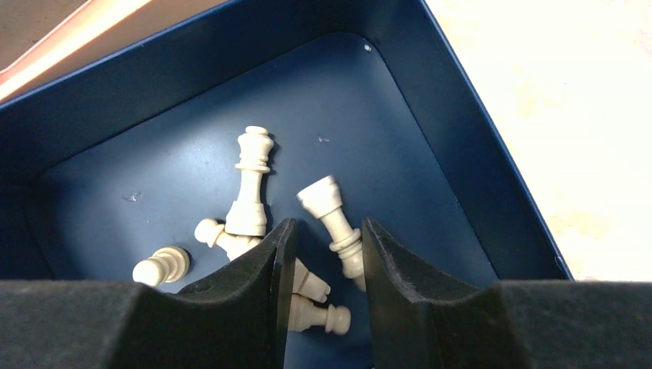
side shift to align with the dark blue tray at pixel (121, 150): 10cm left.
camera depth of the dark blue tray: 16cm.
